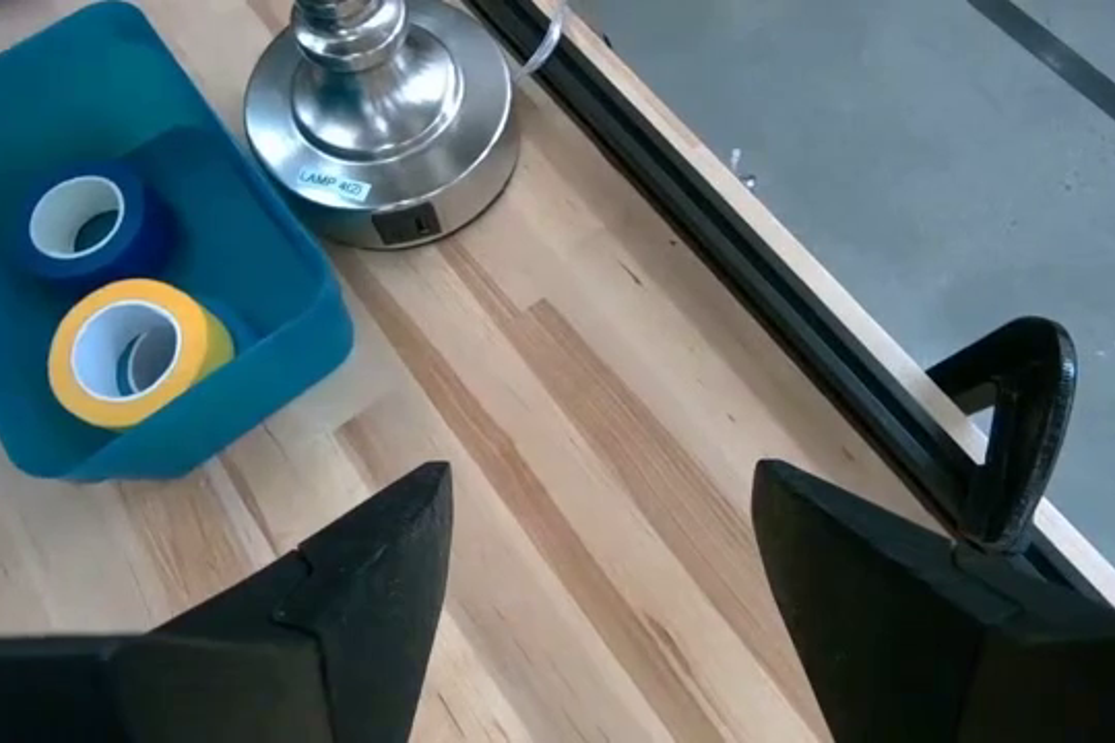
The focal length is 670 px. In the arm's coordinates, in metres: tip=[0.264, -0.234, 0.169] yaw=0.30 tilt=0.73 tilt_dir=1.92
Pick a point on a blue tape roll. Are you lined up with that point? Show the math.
Blue tape roll: at (85, 254)
Where the gripper would land if lowered straight down: (594, 580)
Gap right in the image ~ -0.225 m
Gap up in the image ~ 0.136 m
Image right, in the arm's axes = (cos(yaw), sin(yaw)) = (cos(0.30), sin(0.30)) = (0.955, 0.296)
Image up, in the arm's axes = (-sin(yaw), cos(yaw)) = (-0.296, 0.955)
Move = gap right * image right + gap up * image up = -0.225 * (0.955, 0.296) + 0.136 * (-0.296, 0.955) = (-0.255, 0.063) m
Goal = tip + move = (0.264, -0.234) + (-0.255, 0.063) = (0.009, -0.171) m
Length of the move = sqrt((-0.255)**2 + 0.063**2) = 0.263 m
Lined up (within 0.02 m)? 0.263 >= 0.02, so no
